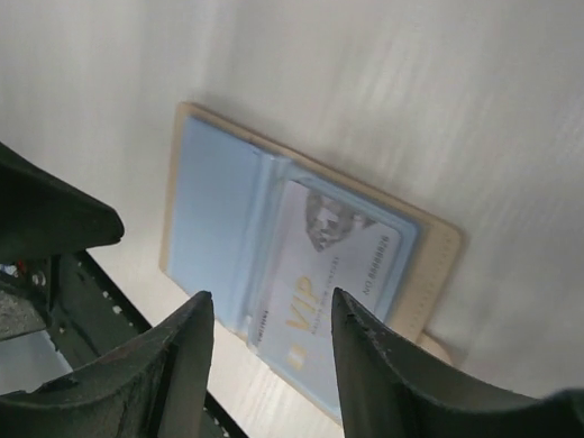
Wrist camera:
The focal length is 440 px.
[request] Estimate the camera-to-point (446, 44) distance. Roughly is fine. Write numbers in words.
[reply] fourteen centimetres
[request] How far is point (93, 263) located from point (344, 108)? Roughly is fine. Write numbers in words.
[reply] twenty-six centimetres
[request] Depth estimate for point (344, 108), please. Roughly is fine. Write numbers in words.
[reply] seventeen centimetres
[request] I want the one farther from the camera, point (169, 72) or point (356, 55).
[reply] point (169, 72)
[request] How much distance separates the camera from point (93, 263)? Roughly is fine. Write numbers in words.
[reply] thirty-five centimetres
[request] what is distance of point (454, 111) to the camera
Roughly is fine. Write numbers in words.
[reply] fourteen centimetres
